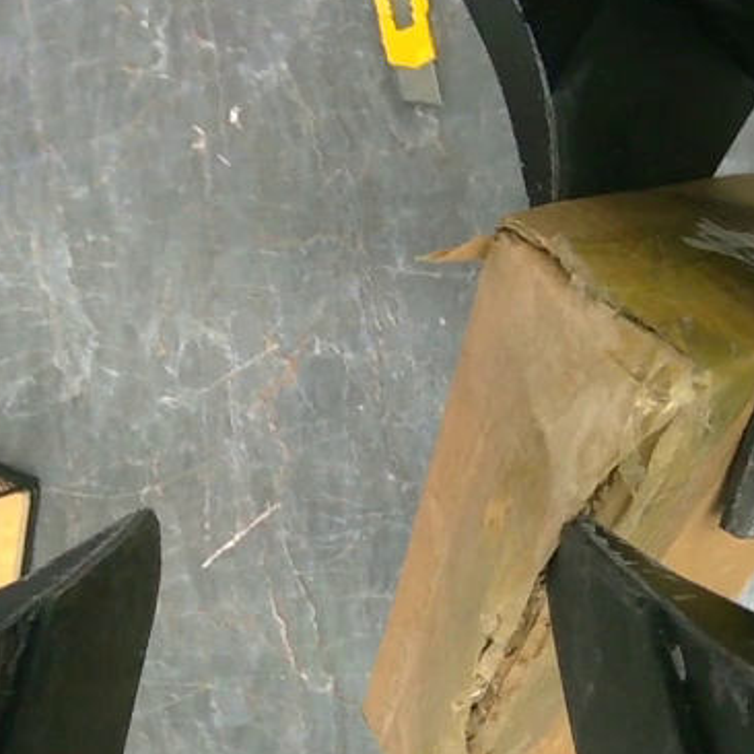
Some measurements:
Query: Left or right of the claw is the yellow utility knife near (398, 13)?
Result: Right
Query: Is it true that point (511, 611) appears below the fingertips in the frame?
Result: Yes
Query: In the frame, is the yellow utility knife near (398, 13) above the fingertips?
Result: Yes
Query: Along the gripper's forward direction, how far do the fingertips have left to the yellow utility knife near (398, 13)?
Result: 31.0 cm
